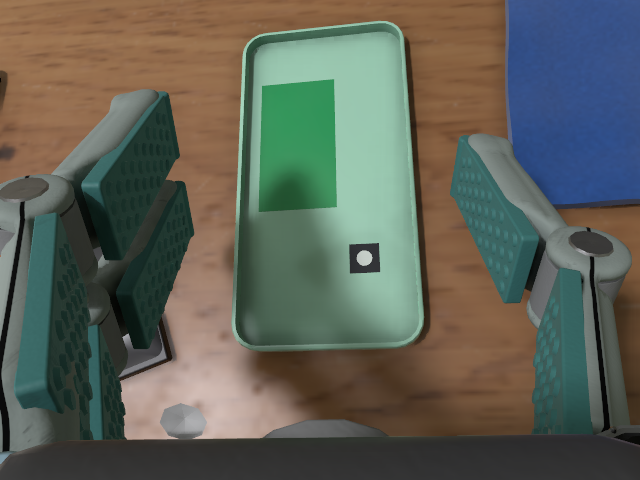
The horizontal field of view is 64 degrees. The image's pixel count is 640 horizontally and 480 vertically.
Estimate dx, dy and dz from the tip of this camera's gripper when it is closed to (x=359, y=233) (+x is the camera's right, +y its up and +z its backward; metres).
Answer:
(0.014, -0.010, -0.043)

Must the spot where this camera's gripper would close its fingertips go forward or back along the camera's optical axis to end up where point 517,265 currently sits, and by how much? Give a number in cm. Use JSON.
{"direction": "back", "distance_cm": 2.8}

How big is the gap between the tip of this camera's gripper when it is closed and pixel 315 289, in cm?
4.9

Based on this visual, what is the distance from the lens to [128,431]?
0.168 metres

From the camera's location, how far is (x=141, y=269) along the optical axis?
0.373 ft

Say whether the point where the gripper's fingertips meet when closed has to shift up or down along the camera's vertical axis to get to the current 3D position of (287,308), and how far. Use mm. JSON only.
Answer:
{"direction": "down", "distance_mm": 35}

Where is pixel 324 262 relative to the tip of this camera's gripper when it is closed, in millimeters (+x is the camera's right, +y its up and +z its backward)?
(2, -20, -42)

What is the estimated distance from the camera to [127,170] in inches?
4.06

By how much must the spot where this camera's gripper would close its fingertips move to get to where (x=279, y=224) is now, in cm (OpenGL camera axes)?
(-1.4, -0.7, -4.8)

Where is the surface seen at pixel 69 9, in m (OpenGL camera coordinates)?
(-0.111, 0.102, -0.227)

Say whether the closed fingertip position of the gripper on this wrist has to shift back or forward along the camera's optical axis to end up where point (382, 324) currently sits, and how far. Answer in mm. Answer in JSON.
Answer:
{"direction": "forward", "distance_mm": 33}

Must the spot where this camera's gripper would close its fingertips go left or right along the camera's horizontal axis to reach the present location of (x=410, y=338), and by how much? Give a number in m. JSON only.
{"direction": "right", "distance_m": 0.028}

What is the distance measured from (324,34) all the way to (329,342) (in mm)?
118

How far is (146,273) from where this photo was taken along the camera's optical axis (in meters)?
0.116

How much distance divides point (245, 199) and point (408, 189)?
58 millimetres

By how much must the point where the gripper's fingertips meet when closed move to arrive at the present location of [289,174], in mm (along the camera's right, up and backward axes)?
(-11, 11, -53)

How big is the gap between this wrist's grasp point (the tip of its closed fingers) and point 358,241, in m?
0.046

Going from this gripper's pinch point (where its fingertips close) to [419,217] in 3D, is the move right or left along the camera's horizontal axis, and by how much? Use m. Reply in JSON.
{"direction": "right", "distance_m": 0.034}

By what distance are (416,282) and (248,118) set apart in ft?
0.291

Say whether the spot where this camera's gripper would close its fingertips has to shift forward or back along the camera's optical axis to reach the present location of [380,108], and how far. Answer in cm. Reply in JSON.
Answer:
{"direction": "forward", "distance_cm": 5.6}
